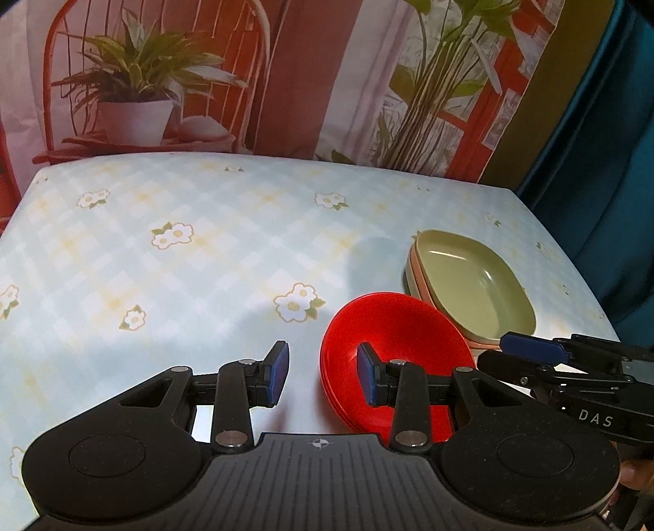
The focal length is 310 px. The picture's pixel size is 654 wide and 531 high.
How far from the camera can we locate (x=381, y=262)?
315mm

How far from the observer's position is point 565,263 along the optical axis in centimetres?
45.3

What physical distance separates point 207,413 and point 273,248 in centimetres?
16.8

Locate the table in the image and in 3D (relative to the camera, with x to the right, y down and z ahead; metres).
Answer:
[204, 253], at (-0.105, -0.018, 0.262)

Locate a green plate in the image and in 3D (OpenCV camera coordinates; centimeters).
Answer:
(474, 282), at (17.3, 1.0, 31.7)

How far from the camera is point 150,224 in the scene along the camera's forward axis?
0.886 ft

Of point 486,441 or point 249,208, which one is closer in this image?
point 486,441

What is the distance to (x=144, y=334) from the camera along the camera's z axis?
0.195 metres

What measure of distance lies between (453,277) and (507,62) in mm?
441

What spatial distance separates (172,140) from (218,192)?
0.645ft

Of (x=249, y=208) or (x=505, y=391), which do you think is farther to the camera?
(x=249, y=208)

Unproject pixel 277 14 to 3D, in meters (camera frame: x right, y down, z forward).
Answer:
(-0.060, -0.354, 0.304)

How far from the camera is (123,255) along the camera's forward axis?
236 mm

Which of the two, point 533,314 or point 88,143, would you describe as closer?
point 533,314

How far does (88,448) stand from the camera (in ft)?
0.144

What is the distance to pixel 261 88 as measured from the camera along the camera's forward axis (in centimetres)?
39.7

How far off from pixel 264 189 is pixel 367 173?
175mm

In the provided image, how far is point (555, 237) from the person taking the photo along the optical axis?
534 millimetres

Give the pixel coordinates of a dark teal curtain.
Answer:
[605, 143]

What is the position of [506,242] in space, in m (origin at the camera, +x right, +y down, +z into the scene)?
(0.294, -0.050, 0.425)
